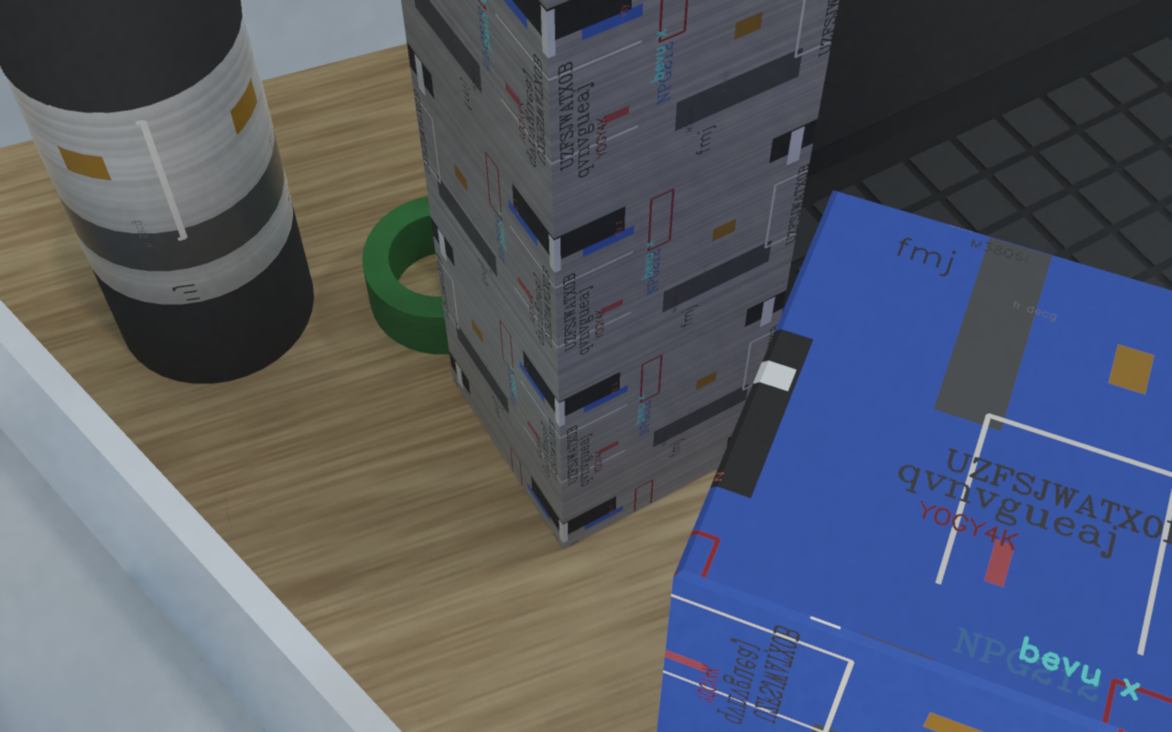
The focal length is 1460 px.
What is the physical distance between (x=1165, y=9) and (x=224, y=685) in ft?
1.264

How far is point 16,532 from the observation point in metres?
0.408

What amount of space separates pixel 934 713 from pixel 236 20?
26.1cm

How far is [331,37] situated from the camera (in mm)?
1490

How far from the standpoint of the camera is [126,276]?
15.69 inches

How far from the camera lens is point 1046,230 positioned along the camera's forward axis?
1.497 ft

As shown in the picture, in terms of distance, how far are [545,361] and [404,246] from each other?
0.129 meters

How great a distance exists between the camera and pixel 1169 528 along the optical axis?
0.539 feet

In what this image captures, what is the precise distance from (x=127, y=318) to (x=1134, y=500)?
1.053 feet

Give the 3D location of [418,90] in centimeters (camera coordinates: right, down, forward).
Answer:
(-3.8, -6.3, 33.5)

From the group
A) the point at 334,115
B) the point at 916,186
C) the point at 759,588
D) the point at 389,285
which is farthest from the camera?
the point at 334,115

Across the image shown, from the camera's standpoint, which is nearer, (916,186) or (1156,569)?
(1156,569)

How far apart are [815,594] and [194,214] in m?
0.261

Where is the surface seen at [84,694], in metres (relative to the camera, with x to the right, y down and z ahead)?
(-0.130, 0.086, 0.381)

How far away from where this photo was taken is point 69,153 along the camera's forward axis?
0.359m

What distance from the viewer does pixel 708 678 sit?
0.180 metres

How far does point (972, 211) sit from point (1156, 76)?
0.305ft

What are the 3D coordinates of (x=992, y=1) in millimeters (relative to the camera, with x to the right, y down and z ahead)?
(130, -117, 468)

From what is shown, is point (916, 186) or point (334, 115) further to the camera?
point (334, 115)

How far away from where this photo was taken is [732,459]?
169 millimetres

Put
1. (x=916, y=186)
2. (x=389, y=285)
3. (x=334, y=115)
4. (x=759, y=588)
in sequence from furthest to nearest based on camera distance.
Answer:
(x=334, y=115) > (x=916, y=186) > (x=389, y=285) > (x=759, y=588)

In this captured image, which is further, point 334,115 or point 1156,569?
point 334,115

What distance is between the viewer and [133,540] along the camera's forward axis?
338 millimetres
